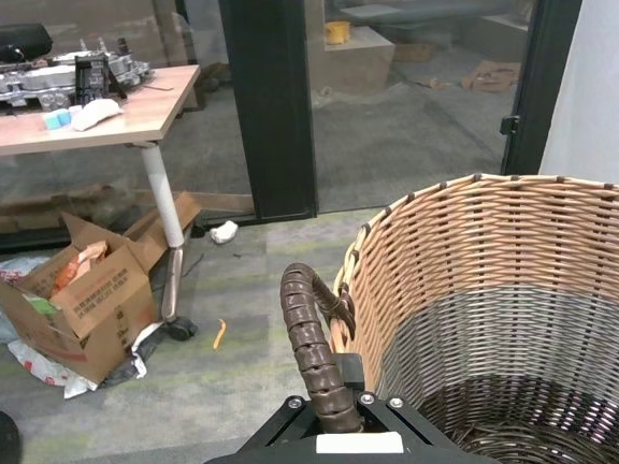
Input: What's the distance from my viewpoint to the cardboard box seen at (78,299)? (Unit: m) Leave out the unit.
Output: 1.169
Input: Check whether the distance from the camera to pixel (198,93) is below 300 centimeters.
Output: yes
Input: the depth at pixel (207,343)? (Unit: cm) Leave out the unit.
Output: 139.3
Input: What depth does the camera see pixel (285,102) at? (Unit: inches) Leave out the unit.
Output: 66.1
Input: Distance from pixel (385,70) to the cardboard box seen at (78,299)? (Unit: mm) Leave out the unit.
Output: 1361
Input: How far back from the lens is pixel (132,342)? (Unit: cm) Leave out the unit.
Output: 135.0
